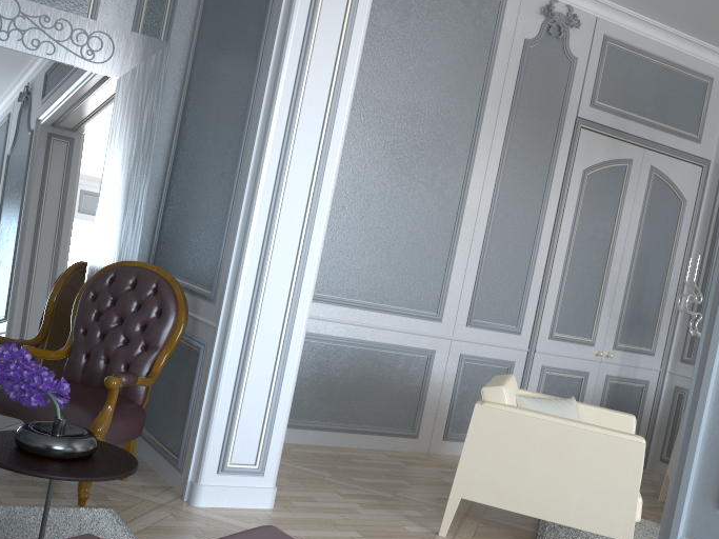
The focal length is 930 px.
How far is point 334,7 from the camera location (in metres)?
3.49

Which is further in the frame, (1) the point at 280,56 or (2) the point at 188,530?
(1) the point at 280,56

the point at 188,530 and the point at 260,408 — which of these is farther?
the point at 260,408

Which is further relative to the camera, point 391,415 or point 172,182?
point 391,415

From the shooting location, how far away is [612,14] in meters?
5.55

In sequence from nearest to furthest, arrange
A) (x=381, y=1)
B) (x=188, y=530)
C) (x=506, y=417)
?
1. (x=188, y=530)
2. (x=506, y=417)
3. (x=381, y=1)

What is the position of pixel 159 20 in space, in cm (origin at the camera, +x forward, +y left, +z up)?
(417, 90, 112)

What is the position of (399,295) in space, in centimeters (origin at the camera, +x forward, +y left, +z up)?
(504, -22, -14)

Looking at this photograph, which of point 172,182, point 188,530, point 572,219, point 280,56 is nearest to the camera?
point 188,530

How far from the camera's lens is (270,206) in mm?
3462

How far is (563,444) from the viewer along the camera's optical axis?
3.64 metres

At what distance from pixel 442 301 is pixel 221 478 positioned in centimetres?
204

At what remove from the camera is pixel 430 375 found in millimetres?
5202

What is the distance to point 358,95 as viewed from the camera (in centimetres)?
476

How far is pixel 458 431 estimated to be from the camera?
17.6ft

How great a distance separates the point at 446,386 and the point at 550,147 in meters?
1.51

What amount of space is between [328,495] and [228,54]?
190cm

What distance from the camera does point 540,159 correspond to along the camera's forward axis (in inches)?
214

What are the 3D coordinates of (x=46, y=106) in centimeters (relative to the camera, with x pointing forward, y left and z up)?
(389, 131, 68)

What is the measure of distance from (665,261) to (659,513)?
1785 millimetres

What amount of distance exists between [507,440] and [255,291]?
45.7 inches

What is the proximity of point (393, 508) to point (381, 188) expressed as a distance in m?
1.72

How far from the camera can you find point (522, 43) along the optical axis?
5.26 metres
